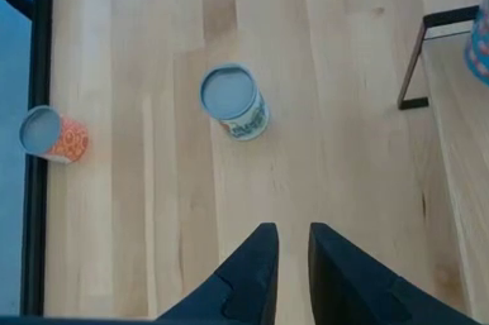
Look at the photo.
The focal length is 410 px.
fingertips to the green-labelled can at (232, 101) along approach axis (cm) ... 34.8
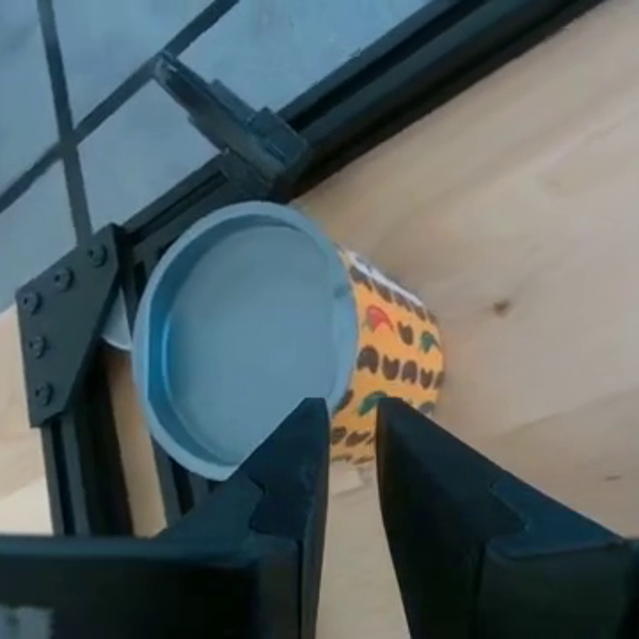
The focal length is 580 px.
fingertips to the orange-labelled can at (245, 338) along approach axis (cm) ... 3.4
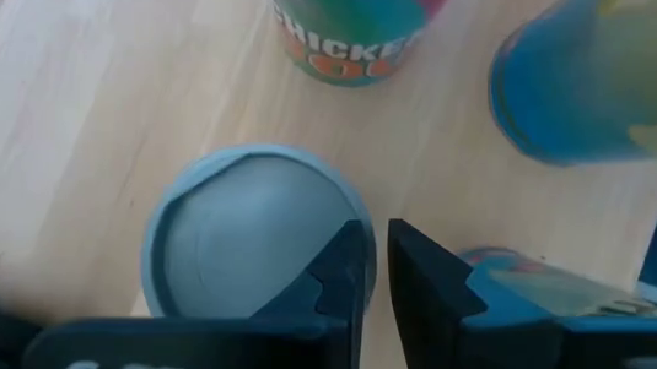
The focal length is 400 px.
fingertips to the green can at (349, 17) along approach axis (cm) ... 0.9
